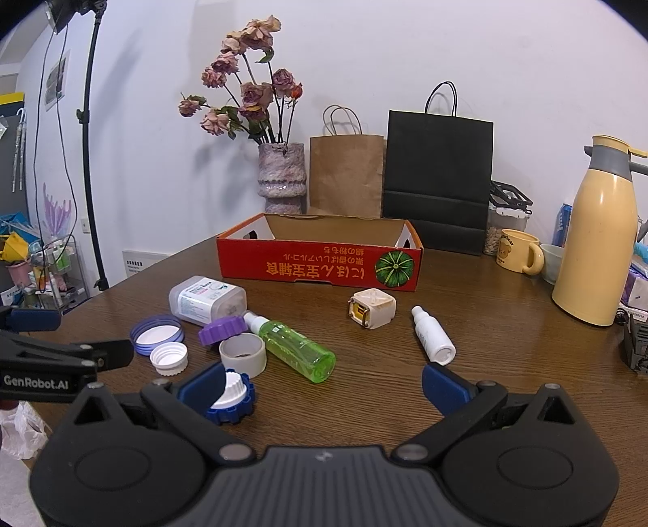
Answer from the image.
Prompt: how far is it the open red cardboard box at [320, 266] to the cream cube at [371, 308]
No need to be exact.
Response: Somewhere around 14 centimetres.

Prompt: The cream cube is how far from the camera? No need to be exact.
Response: Depth: 35 centimetres.

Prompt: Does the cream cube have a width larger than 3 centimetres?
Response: yep

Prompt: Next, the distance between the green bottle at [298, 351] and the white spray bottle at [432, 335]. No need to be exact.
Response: It comes to 14 centimetres.

